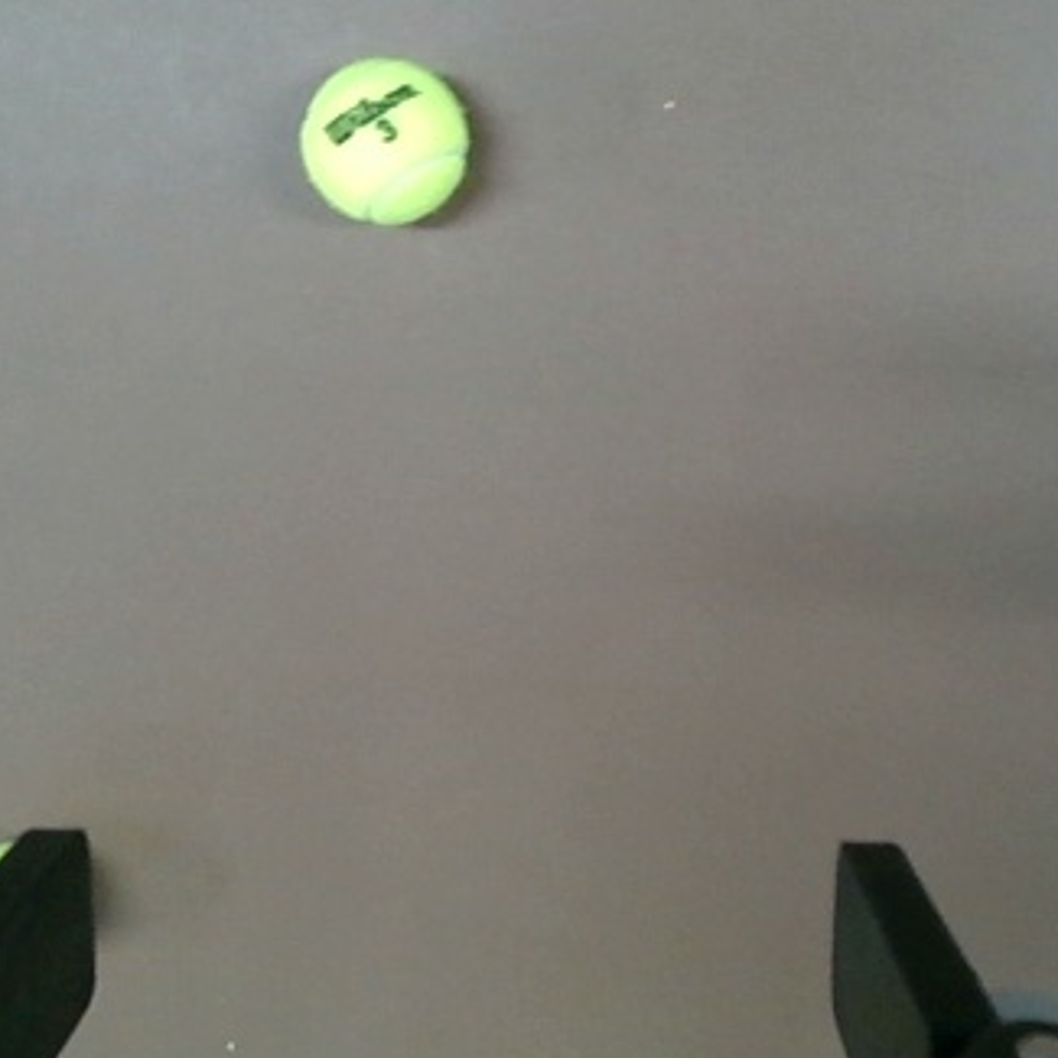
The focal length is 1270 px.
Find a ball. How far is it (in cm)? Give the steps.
Pixel: (385, 128)
Endpoints: (301, 141), (467, 141)
Span in pixels = 467 - 301 = 166 px
Physical span ≈ 6.7 cm
Distance from the camera = focal length * physical span / span in pixels = 1270 * 6.7 / 166 = 51.3 cm
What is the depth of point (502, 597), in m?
0.60
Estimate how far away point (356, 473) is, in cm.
59.6
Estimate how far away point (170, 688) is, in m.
0.62
